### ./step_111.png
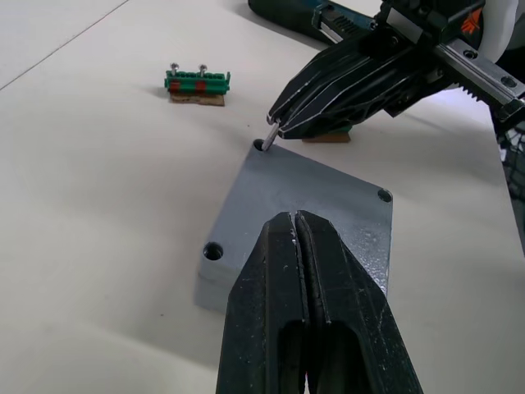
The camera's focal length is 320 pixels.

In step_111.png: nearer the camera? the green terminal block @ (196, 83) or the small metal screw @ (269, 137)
small metal screw
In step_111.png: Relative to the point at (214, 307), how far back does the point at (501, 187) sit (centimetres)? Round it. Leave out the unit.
12
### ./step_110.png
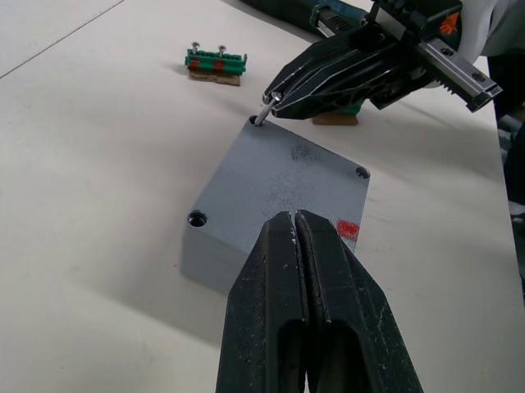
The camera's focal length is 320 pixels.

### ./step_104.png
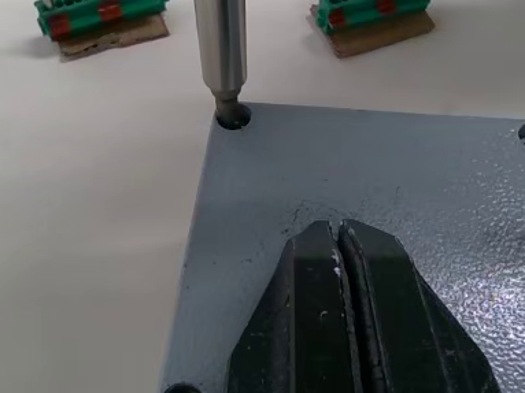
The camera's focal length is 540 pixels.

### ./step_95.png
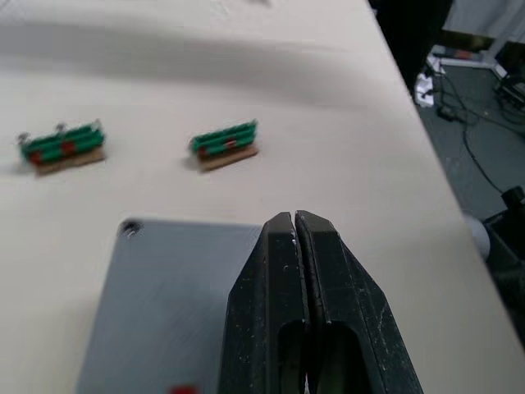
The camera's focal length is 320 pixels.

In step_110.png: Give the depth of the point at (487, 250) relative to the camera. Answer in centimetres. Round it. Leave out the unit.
23
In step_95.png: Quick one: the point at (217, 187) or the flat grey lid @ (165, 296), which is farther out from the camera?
point at (217, 187)
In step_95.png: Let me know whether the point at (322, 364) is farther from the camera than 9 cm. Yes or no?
no
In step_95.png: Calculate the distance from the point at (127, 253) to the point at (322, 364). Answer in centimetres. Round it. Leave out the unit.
9
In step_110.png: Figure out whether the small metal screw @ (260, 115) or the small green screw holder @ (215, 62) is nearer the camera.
small metal screw
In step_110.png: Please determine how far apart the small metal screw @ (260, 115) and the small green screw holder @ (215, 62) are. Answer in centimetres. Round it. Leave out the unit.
11
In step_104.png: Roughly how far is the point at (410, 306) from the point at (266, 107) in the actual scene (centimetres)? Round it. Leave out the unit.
7
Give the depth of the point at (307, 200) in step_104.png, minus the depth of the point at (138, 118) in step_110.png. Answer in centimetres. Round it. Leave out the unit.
-11
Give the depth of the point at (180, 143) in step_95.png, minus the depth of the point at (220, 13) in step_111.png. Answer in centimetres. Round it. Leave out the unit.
-10
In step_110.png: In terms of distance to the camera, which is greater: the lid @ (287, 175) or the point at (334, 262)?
lid @ (287, 175)
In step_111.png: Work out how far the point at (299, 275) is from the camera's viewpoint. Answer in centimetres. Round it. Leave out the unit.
7
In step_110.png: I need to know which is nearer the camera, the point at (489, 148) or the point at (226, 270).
point at (226, 270)
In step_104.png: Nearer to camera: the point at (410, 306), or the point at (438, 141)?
point at (410, 306)
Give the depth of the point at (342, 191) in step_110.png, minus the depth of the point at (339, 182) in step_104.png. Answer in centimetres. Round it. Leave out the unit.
4
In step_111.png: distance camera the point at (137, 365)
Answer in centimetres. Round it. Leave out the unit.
14
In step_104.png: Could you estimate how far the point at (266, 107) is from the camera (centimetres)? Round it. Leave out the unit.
12
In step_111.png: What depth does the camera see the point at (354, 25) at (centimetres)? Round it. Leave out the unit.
16
